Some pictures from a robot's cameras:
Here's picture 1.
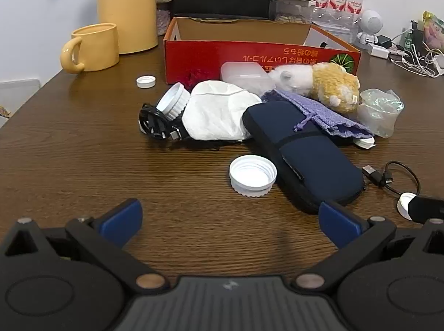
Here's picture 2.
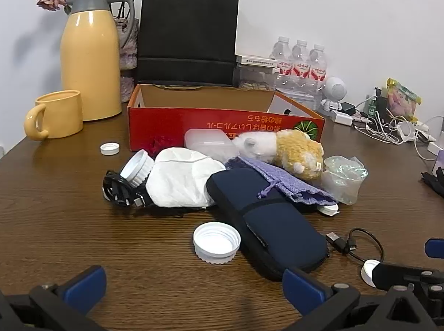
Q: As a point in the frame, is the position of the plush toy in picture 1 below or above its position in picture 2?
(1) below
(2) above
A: 2
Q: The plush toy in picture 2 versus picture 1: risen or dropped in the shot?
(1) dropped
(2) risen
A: 1
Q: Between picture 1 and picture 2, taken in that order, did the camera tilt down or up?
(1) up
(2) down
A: 1
